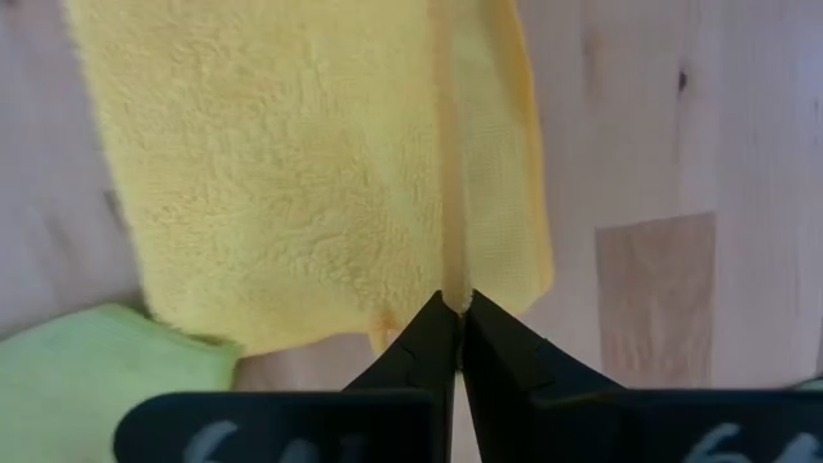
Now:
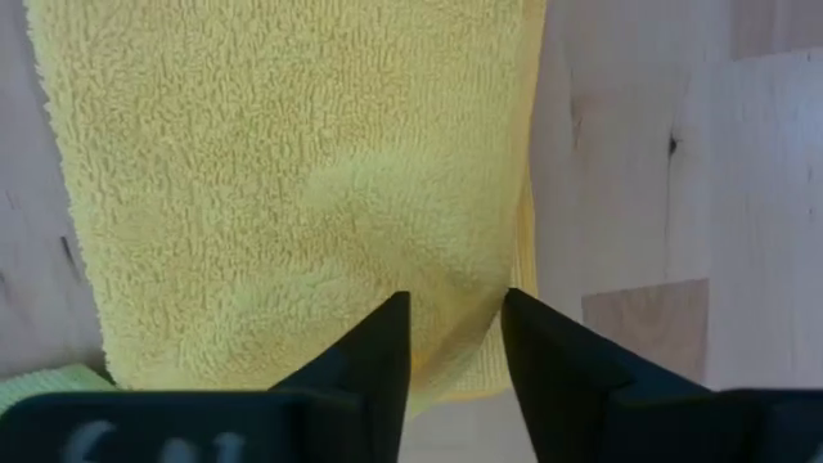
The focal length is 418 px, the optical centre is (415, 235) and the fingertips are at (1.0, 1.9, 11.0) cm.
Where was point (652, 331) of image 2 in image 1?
[662, 262]
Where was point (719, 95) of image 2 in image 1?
[729, 29]
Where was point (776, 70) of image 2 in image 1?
out of view
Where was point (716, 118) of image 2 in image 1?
[726, 53]
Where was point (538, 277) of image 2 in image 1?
[548, 213]
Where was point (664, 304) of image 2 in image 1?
[673, 236]
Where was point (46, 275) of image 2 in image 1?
[92, 224]
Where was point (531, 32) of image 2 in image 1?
out of view
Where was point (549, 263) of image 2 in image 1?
[561, 197]
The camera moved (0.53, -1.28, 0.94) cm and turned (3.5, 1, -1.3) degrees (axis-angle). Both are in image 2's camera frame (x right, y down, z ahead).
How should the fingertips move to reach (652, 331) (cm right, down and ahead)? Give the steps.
In image 1: (662, 262)
Lens distortion: small
Corrected for the turn = (662, 262) rotated by (-3.5, -1, 1.3) degrees = (653, 293)
Shift in y = 293 - 331 = -38 px
Pixels from centre = 293 - 235 = 58 px
Depth = (focal length × move down - pixels from centre × move ahead) / shift = (418 × (-1.28) - 58 × 0.94) / (-38) = (-535.04 - 54.52) / (-38) = -589.56 / (-38) = 15.5 cm
Right of the camera = (x - centre x) × depth / focal length = (652 - 415) × 15.5 / 418 = 8.8 cm
Down from the camera = (y - centre y) × depth / focal length = (331 - 235) × 15.5 / 418 = 3.6 cm
Offset = (right, down, depth) - fingertips = (8.8, 3.6, 15.5) - (1.0, 1.9, 11.0) = (7.8, 1.7, 4.5) cm
Between the fingers? no
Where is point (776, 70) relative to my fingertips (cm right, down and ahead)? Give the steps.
In image 1: out of view, so can't triangulate
Depth by eye ≈ 13.4 cm
Right of the camera ≈ 11.7 cm
Down from the camera ≈ -5.4 cm
Offset = (right, down, depth) - fingertips = (11.7, -5.4, 13.4) - (1.0, 1.9, 11.0) = (10.7, -7.3, 2.4) cm
Between the fingers? no
